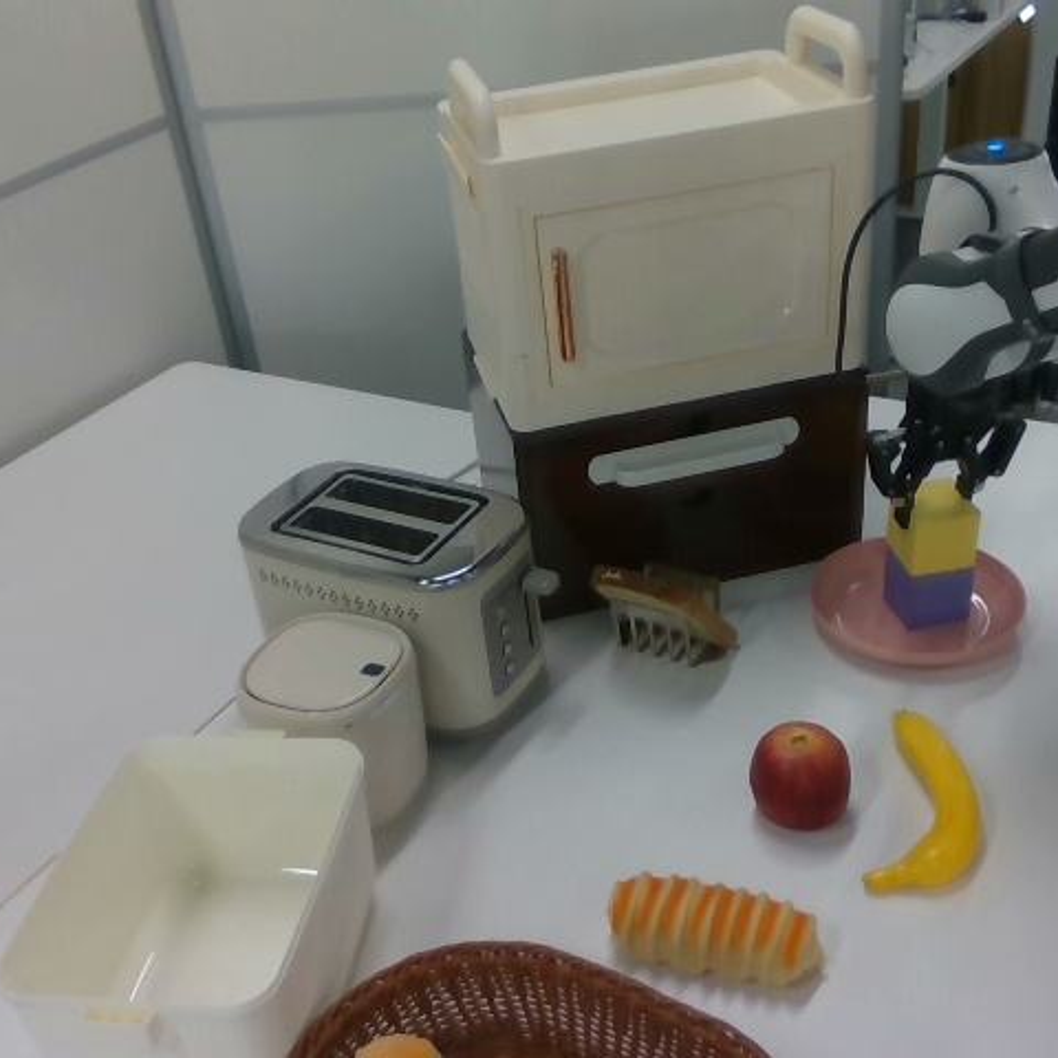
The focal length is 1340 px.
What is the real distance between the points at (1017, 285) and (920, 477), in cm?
33.4
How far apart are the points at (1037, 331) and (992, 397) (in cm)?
25.7
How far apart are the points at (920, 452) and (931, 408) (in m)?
0.056
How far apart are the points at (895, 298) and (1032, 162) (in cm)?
15.0
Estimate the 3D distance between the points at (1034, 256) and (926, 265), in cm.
10.3
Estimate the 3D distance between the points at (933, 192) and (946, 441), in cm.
22.7
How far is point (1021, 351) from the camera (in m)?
0.948
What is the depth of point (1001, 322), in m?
0.888
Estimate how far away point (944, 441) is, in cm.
115.6
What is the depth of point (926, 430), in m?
1.155
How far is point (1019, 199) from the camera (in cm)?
97.9
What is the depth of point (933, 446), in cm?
115.9
